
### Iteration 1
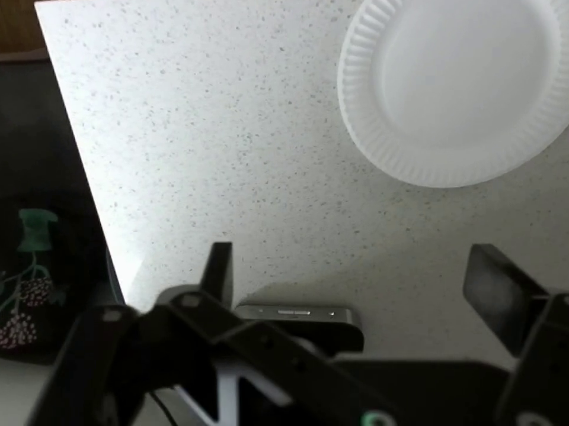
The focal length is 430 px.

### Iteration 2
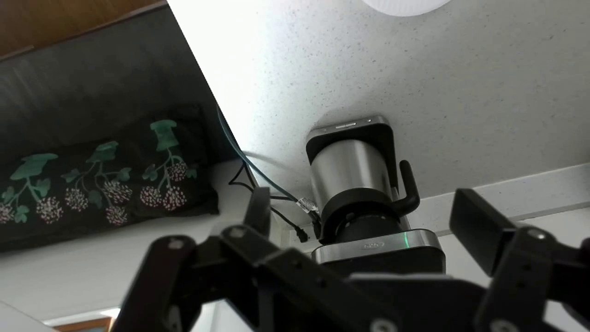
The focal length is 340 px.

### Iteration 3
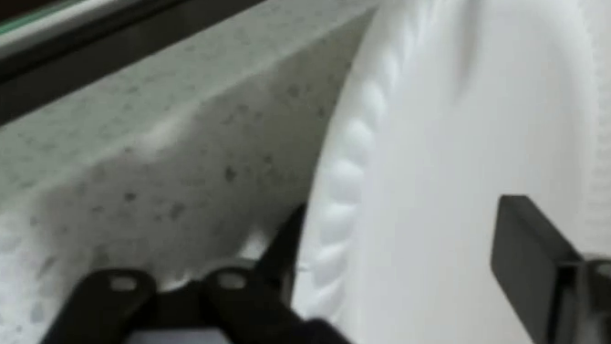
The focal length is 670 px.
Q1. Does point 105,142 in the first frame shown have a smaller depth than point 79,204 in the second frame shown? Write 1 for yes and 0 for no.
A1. 1

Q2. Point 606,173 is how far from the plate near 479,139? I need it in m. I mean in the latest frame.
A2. 0.100 m

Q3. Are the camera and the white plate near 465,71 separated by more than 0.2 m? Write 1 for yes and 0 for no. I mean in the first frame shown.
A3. 1

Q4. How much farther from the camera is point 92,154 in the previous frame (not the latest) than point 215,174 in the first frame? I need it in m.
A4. 0.632 m

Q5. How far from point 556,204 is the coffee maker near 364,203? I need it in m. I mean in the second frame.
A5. 0.460 m

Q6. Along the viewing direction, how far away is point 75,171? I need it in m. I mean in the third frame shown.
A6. 0.118 m

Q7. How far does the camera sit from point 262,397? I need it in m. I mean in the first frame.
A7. 0.086 m

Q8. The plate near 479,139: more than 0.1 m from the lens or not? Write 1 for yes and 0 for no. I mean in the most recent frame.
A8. 1

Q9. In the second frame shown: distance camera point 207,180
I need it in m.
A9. 1.086 m

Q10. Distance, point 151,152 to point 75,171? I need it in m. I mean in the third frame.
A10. 0.016 m

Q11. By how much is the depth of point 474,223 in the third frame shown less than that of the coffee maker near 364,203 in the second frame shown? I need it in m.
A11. 0.309 m

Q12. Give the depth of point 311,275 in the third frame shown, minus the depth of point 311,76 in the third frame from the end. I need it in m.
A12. -0.273 m

